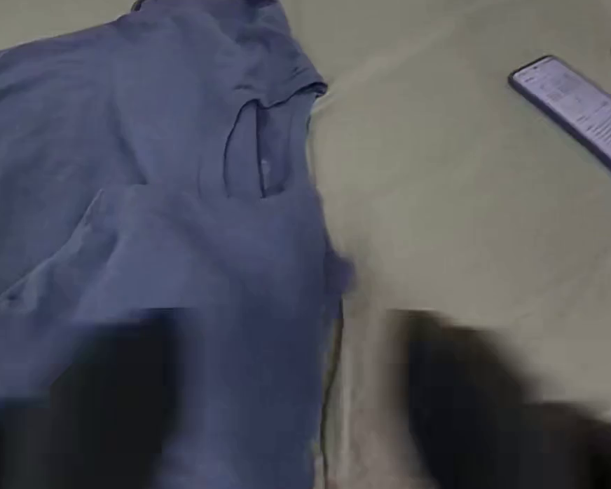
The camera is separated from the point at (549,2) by 38.5 centimeters.
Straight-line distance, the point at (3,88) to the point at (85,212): 26.5 centimeters.
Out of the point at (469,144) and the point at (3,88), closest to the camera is the point at (469,144).
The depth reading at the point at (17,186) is 28.6 centimeters.
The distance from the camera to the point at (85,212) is 26.5 centimeters.
